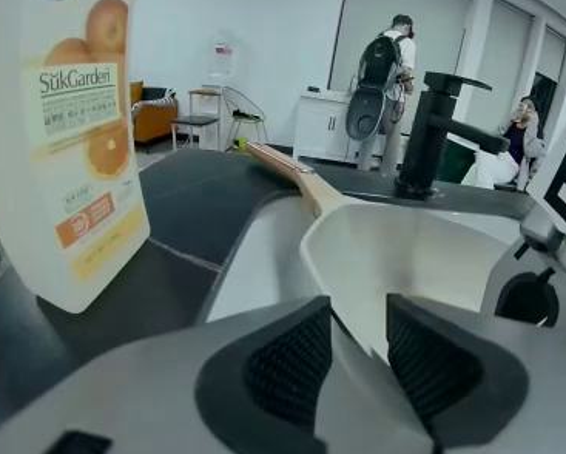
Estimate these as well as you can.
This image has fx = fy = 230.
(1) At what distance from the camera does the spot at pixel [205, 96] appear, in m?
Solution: I'd estimate 2.314 meters.
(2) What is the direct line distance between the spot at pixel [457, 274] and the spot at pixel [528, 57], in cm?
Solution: Approximately 371.2 centimeters.
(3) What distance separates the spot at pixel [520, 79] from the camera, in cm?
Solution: 159.3 centimeters or so.
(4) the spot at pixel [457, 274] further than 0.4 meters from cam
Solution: No
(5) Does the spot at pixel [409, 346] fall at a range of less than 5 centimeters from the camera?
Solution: No
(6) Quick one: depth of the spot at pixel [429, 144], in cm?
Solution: The depth is 26.9 centimeters.
